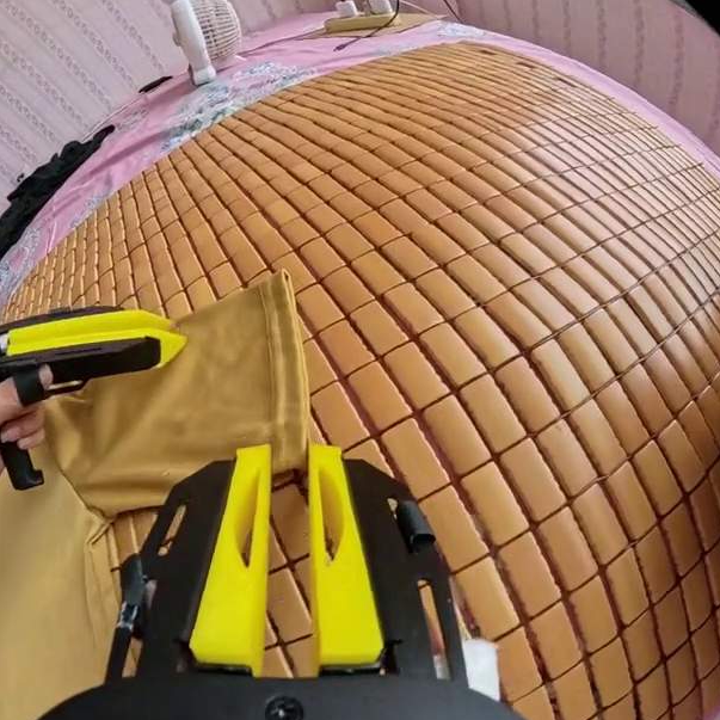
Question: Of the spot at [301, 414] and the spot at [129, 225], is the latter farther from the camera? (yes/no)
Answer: Yes

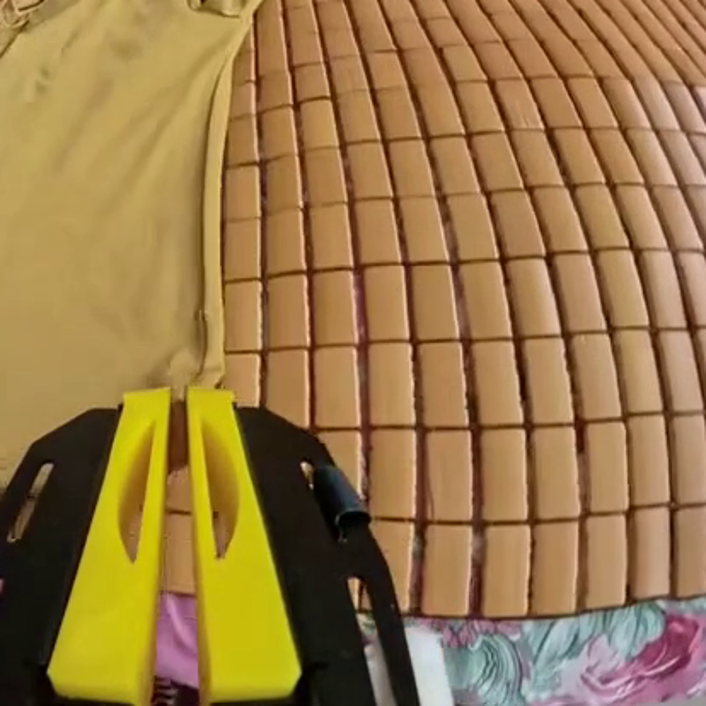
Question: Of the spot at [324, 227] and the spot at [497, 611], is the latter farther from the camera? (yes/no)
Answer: No

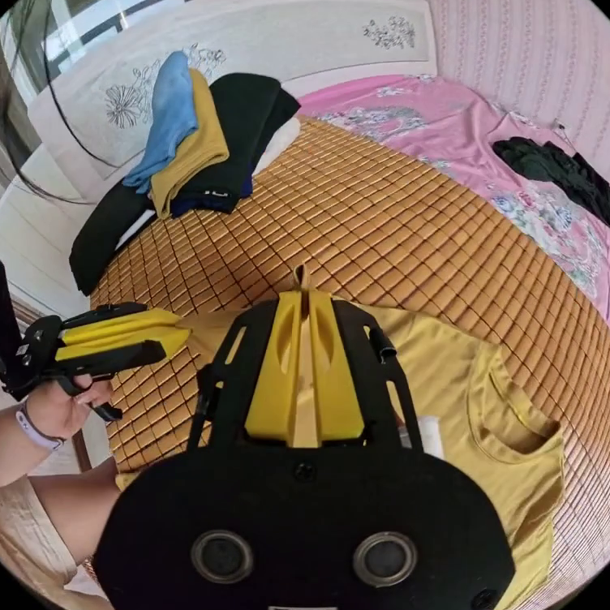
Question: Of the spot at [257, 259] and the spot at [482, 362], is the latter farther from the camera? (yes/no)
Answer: No

